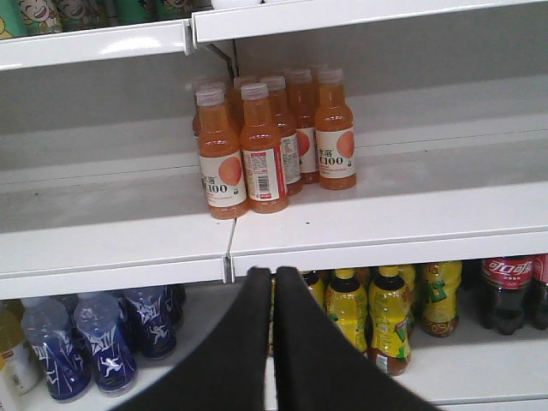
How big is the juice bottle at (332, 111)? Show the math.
Real size ~ 19.8 cm
Edge pixels: (330, 69), (338, 189)
Size in pixels = sqrt((338 - 330)**2 + (189 - 69)**2) = 120 px
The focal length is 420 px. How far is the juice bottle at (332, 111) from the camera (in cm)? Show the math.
Distance = focal length * real size / size in pixels = 420 * 19.8 / 120 = 69.3 cm
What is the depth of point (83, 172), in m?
0.890
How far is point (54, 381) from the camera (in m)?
0.729
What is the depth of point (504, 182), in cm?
67.3
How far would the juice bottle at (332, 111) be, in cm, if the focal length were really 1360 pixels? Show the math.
Distance = focal length * real size / size in pixels = 1360 * 19.8 / 120 = 224.4 cm
